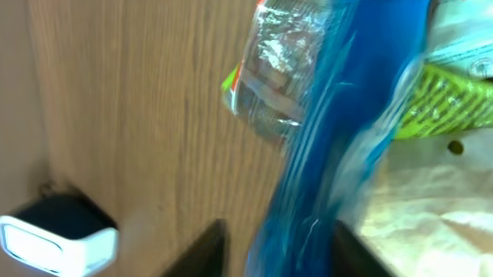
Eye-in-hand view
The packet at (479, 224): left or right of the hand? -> Right.
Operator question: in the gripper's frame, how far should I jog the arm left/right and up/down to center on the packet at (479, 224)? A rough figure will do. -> 11 centimeters to the right and 6 centimeters down.
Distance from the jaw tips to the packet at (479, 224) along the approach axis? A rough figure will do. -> 7 centimeters.
